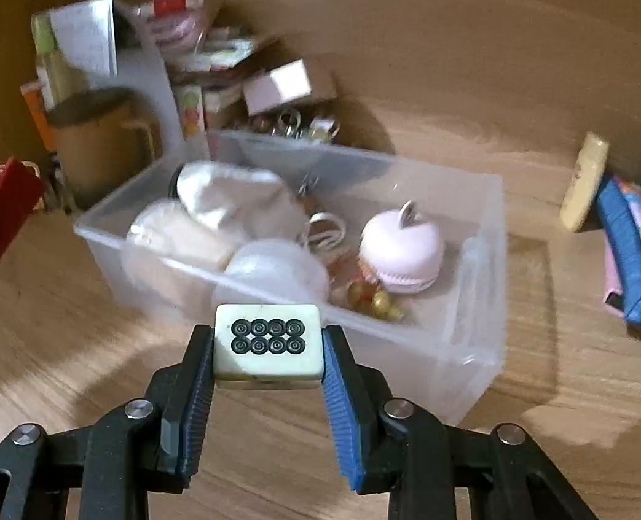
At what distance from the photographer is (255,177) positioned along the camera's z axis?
22.6cm

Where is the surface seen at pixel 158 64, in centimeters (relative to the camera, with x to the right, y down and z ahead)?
(-14.2, -17.8, 28.8)

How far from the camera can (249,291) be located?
17.4 cm

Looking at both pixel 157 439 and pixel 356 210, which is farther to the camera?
pixel 356 210

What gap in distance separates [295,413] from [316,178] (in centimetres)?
18.6

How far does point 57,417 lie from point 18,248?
0.719 feet

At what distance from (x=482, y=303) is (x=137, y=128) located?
33.0cm

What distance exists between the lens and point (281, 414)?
202 millimetres

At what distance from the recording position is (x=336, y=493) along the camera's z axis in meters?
0.168

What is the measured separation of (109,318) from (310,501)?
0.190 metres

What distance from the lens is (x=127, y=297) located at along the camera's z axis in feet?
0.810

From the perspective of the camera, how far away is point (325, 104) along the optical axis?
1.269 ft

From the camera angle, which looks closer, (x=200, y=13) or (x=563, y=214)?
(x=200, y=13)

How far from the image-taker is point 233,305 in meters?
0.118

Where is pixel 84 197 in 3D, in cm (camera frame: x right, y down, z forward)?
(-23.9, -6.3, 33.0)

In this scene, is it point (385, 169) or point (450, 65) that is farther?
point (450, 65)

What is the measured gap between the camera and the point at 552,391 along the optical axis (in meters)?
0.208

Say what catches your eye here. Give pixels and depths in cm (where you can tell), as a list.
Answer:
- clear plastic bin (479, 279)
- white mahjong tile (269, 347): 11.1 cm
